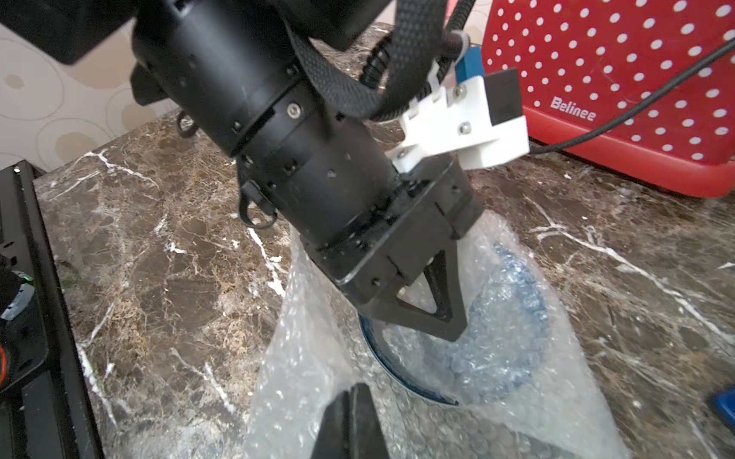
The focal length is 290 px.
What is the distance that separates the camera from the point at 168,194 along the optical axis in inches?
14.21

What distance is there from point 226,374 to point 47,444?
0.447 feet

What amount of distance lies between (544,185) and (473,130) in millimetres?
210

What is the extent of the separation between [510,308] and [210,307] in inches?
9.76

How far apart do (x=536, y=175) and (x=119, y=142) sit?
609 mm

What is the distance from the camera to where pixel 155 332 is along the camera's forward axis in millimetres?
247

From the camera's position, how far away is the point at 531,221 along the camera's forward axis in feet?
0.973

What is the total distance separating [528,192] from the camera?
1.055 ft

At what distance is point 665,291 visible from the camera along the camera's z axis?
246 millimetres

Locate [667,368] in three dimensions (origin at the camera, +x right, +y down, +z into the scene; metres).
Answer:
(0.206, 0.090, 0.212)

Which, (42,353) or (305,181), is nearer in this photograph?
(305,181)

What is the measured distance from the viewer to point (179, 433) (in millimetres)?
197

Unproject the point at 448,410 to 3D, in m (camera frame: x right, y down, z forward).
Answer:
(0.054, 0.116, 0.199)

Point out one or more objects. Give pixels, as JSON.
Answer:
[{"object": "bowl", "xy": [385, 360]}]

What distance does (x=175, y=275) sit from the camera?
0.284 meters

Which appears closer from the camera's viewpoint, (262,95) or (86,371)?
(262,95)

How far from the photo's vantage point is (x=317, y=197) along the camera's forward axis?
11.9cm

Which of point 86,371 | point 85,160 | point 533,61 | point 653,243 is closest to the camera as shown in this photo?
point 86,371
